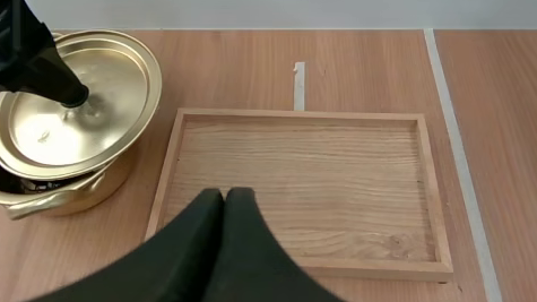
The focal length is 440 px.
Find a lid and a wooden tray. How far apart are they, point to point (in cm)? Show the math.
Lid: pixel (42, 139), depth ≈ 39.5 cm
Wooden tray: pixel (344, 183), depth ≈ 42.4 cm
Offset in the image plane ≈ 28.1 cm
Depth offset = 42.4 - 39.5 = 2.9 cm
Distance = √(offset in the image plane² + depth offset²) = √(28.1² + 2.9²) = 28.2 cm
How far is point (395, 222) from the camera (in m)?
0.397
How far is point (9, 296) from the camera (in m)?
0.381
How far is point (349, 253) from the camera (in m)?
0.382
